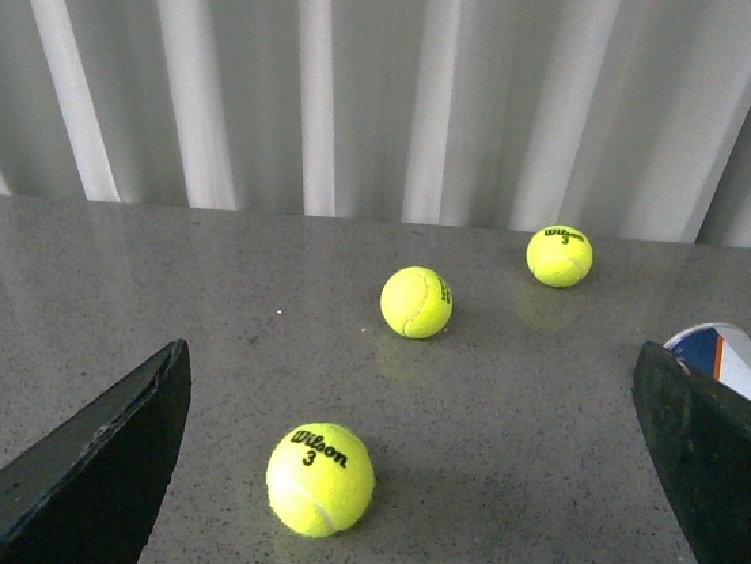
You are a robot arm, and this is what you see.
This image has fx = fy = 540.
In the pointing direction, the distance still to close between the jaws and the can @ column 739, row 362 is 17.0 centimeters.
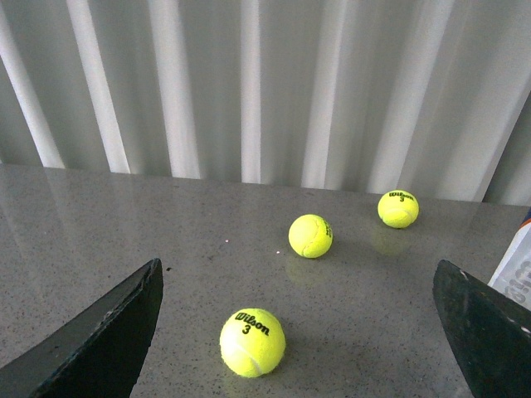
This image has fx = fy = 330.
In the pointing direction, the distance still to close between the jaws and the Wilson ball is 13.3 centimeters.
